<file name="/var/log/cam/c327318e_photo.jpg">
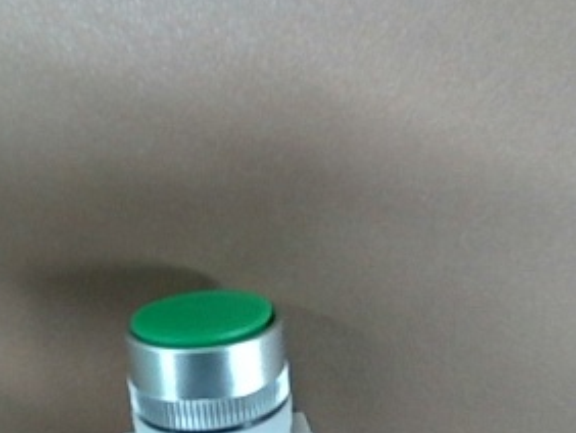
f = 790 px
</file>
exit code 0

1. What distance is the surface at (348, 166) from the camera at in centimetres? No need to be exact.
15 cm
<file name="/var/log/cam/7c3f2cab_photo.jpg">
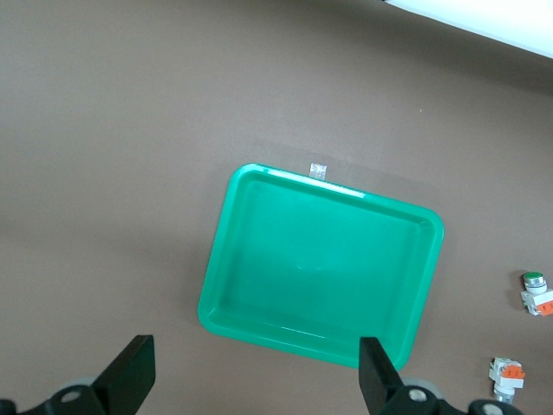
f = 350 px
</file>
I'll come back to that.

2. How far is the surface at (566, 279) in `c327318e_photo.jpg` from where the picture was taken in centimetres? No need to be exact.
16 cm
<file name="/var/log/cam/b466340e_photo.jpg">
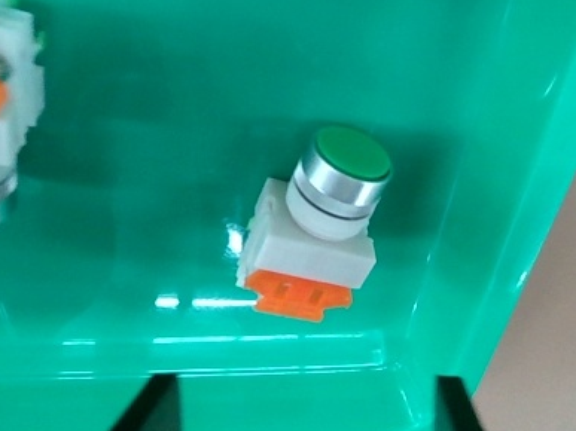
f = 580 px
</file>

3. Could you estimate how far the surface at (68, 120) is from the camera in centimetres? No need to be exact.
18 cm
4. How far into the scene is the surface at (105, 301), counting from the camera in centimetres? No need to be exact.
24 cm
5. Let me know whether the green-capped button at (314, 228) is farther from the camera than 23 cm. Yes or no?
no
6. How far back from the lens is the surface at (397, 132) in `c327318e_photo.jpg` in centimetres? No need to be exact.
15 cm
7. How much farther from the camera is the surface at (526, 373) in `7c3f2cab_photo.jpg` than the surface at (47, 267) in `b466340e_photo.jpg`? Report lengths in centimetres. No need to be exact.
34 cm
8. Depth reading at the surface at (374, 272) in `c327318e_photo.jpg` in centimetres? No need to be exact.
16 cm
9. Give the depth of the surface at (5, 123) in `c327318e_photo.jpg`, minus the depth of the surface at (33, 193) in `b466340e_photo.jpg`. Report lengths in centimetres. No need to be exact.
-6 cm
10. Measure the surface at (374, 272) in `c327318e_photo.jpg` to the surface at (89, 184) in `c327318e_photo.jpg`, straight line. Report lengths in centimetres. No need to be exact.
6 cm
